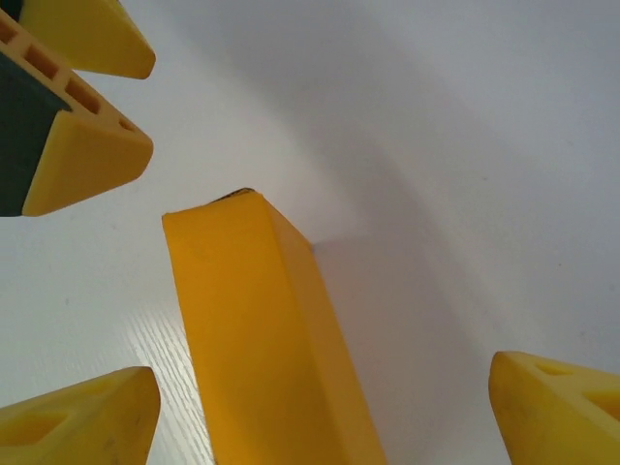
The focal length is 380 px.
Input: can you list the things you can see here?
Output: orange-yellow box, yellow gripper fingers, pale surface
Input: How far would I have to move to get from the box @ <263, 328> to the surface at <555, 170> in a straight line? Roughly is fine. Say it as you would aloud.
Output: Twenty-one centimetres
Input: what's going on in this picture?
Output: a tall orange-yellow box is on a pale surface, with yellow gripper fingers reaching in from the edges of the view.
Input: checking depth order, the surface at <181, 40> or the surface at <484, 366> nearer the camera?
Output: The surface at <484, 366>
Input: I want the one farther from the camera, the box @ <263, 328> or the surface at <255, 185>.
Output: The surface at <255, 185>
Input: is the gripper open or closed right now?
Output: it's open
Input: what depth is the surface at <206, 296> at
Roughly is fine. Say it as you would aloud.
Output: Thirteen centimetres
